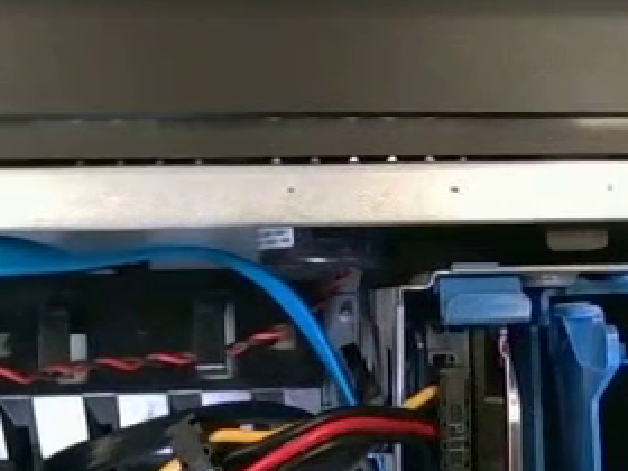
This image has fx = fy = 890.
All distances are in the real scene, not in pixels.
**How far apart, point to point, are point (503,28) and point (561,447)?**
Close to 10.3 cm.

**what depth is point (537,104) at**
It's roughly 15.5 cm from the lens.

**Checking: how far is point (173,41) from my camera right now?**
Around 15.5 cm.

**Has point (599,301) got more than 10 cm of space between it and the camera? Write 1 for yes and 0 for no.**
1

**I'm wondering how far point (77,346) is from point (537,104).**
They're about 12.5 cm apart.

